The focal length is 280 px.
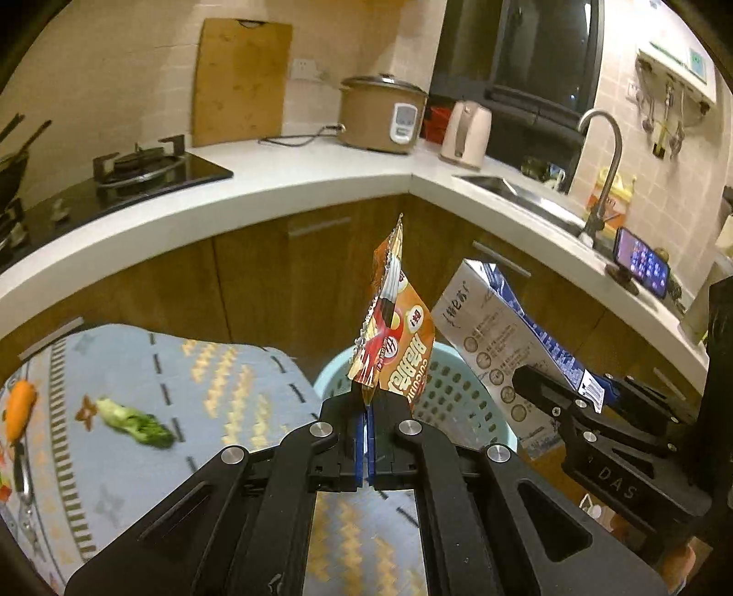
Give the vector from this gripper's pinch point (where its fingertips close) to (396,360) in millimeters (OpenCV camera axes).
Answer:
(16, -5, 15)

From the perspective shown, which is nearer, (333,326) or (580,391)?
(580,391)

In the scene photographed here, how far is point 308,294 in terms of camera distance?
1.955 feet

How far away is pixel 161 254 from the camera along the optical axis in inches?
12.01

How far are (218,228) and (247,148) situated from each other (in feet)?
1.439

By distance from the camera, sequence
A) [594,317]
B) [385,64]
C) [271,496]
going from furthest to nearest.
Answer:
[385,64]
[594,317]
[271,496]

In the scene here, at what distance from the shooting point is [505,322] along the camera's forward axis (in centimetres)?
15.3

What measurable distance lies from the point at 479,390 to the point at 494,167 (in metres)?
0.929

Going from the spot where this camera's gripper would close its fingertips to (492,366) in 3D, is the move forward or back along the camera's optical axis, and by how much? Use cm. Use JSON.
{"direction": "forward", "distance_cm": 3.7}

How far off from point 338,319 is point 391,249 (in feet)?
2.092

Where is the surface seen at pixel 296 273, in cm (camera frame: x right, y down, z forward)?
(-13.4, -6.0, 53.3)

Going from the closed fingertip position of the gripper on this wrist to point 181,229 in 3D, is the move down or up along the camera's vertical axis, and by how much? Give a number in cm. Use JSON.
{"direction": "up", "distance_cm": 13.2}

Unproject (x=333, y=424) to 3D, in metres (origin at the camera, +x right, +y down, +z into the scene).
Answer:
(-0.011, 0.040, 0.087)

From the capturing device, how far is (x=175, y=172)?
393 mm

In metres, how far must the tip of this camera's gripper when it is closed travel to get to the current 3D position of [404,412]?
0.040

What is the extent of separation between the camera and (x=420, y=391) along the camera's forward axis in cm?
15.9

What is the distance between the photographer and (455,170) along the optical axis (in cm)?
75.0

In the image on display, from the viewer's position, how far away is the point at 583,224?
0.697 m

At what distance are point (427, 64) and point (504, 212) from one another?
0.920 meters

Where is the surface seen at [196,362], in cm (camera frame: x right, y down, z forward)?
(-17.1, 5.9, 24.4)

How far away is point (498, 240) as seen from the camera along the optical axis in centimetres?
52.5

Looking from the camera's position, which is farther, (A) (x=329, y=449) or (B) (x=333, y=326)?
(B) (x=333, y=326)

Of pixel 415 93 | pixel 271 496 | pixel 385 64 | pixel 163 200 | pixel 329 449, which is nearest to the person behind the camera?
pixel 271 496

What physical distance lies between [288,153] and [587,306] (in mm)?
739

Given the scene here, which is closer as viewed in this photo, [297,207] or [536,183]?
[297,207]

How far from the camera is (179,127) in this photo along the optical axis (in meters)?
0.586

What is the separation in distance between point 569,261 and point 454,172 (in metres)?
0.440
